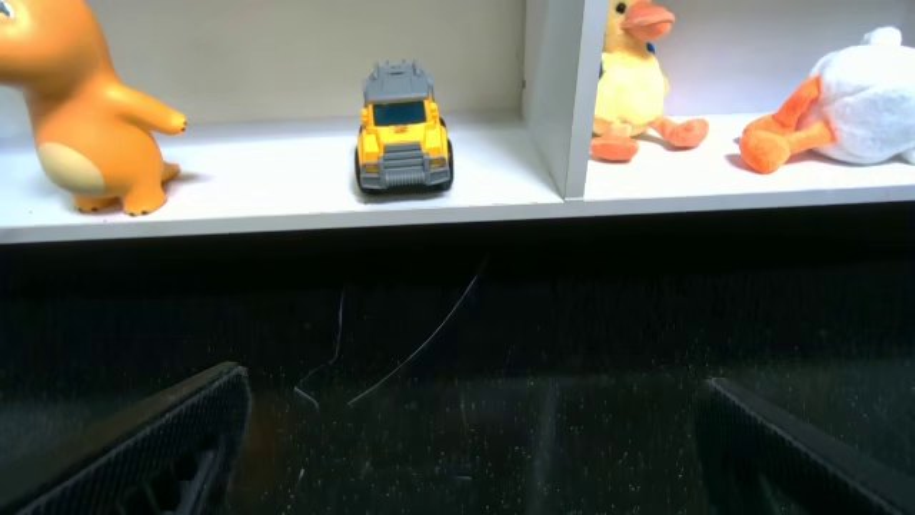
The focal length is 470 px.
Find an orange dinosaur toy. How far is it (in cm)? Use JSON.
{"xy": [96, 119], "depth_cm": 26.5}
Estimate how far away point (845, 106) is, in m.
0.297
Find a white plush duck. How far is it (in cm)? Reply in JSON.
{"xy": [847, 116], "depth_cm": 29.8}
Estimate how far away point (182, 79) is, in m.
0.428
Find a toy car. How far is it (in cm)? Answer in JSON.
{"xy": [405, 156], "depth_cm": 27.5}
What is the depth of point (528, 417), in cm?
27.0
